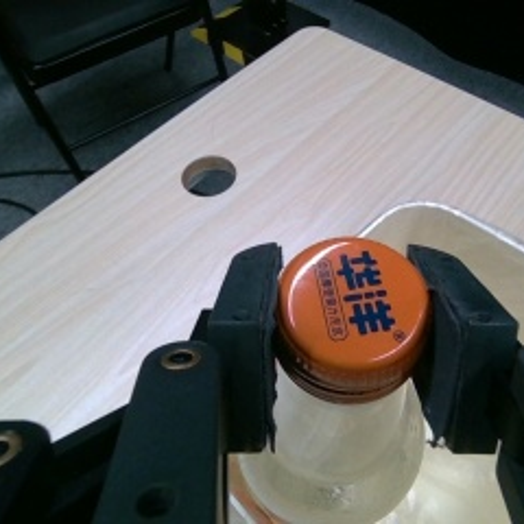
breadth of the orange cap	26 millimeters.
